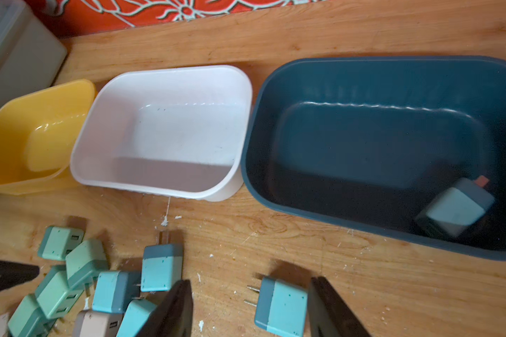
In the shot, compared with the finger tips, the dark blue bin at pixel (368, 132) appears higher.
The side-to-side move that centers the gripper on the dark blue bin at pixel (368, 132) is 0.138 m right.
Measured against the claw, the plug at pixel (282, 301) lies right.
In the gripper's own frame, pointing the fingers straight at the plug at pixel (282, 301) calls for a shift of 0.029 m right and 0.125 m down.
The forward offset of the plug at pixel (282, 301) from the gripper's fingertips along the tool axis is 0.080 m.
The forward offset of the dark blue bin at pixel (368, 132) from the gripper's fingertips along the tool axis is 0.199 m.
